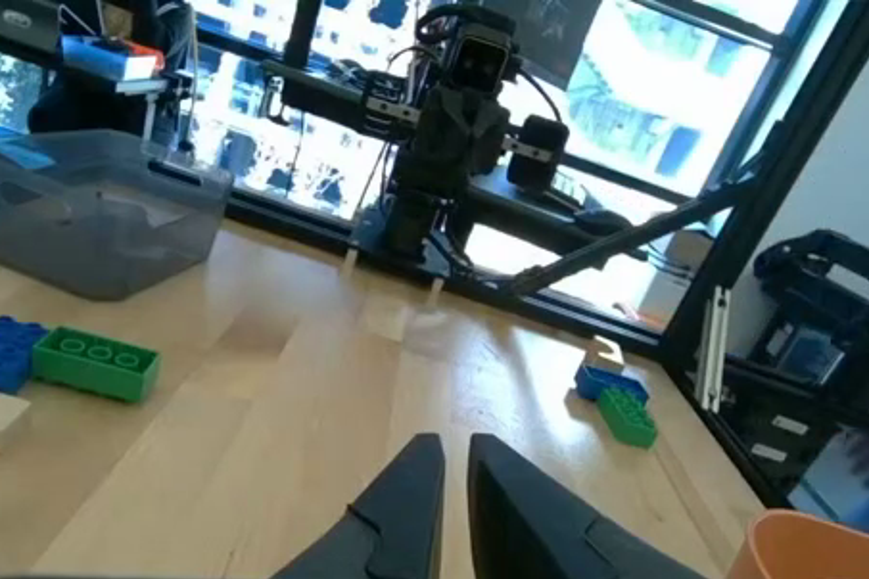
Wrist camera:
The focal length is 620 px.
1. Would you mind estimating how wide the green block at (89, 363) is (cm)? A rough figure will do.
Around 3cm, I'd say.
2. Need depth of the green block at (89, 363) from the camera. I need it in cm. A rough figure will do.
Somewhere near 37cm.
